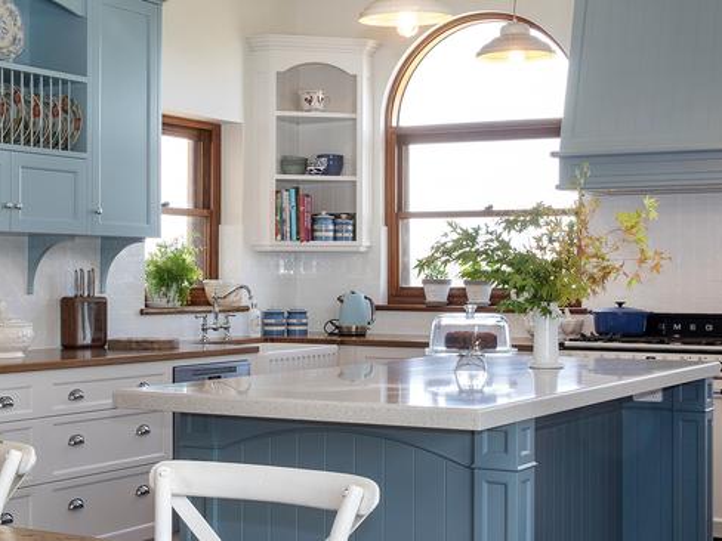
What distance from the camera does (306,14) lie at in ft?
27.9

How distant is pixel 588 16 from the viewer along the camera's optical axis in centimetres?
739

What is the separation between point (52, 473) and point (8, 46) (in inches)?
73.8

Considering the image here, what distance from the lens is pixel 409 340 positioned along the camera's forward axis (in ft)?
24.9

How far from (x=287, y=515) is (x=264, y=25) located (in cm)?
495

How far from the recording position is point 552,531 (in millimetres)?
4747

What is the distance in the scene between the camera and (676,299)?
24.5 ft

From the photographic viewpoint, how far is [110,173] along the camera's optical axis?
253 inches

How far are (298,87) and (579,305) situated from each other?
2138 millimetres

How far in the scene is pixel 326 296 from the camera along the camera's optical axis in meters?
8.44

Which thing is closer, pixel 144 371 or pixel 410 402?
pixel 410 402

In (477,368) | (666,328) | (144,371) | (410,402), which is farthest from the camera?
(666,328)

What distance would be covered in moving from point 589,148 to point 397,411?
13.0 ft

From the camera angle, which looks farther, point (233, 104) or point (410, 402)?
point (233, 104)

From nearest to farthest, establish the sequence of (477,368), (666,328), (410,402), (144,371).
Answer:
(410,402)
(477,368)
(144,371)
(666,328)

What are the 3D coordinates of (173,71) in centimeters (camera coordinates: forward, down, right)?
(748, -108, -101)

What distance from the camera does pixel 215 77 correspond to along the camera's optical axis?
7838 millimetres

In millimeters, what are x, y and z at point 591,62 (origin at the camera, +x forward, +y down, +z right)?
(7328, -1098, 1215)

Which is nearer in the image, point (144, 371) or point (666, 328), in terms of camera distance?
point (144, 371)

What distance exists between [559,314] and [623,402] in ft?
2.64

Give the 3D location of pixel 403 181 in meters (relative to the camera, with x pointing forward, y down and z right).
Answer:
(8.45, -0.55, 0.26)

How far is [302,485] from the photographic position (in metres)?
2.50

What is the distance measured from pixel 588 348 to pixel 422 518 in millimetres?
3447
